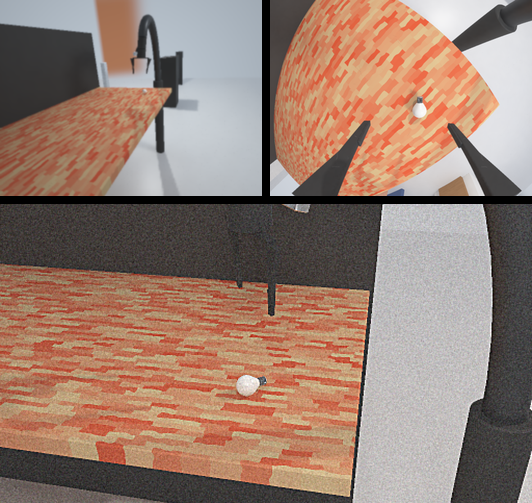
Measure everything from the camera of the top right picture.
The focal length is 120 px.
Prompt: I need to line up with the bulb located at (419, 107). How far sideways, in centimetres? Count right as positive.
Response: 2.6

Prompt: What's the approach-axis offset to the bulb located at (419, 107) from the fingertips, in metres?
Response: 0.111

